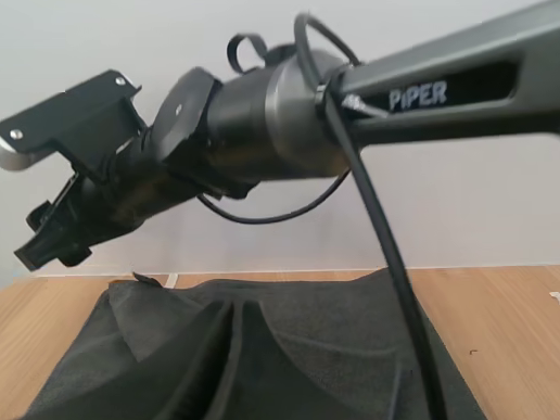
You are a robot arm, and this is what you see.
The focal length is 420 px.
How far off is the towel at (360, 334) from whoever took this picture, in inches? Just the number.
16.4
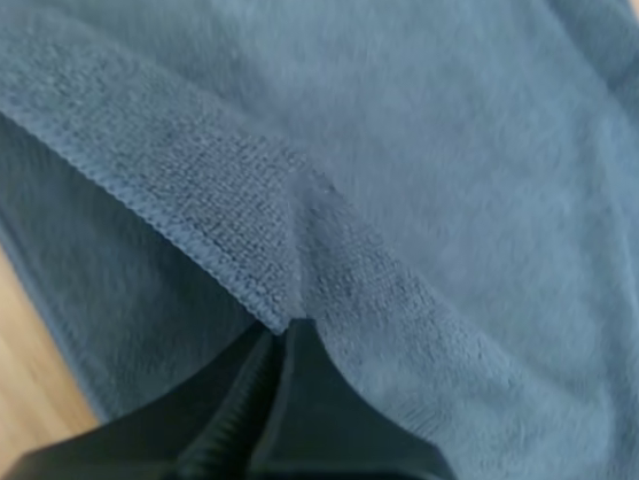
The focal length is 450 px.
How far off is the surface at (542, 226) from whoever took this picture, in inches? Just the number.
8.6
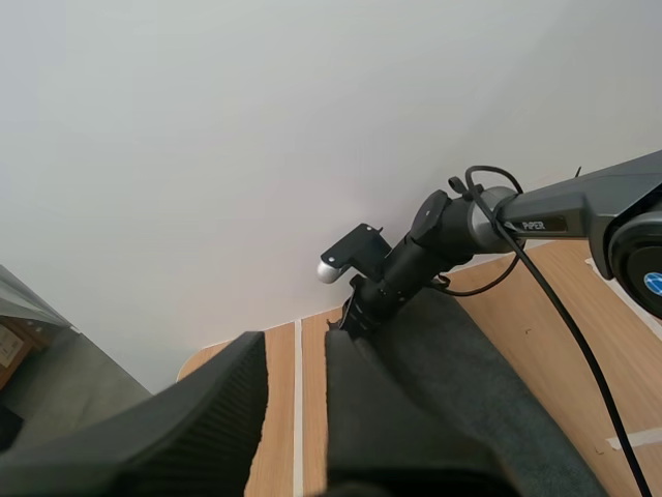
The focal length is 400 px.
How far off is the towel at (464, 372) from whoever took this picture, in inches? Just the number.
19.4
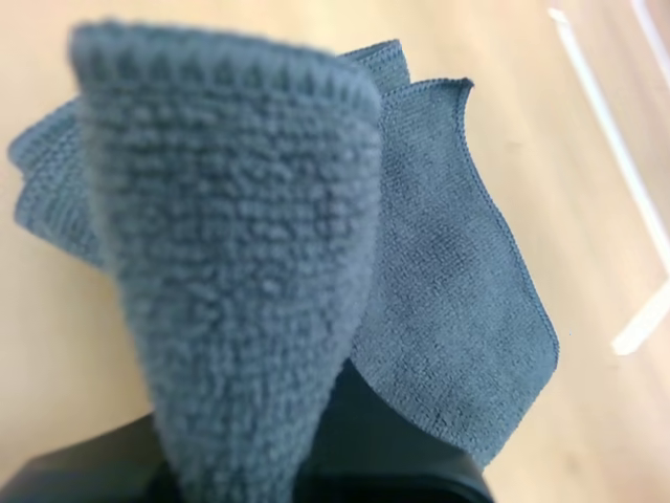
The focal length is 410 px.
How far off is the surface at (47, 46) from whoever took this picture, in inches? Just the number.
5.3
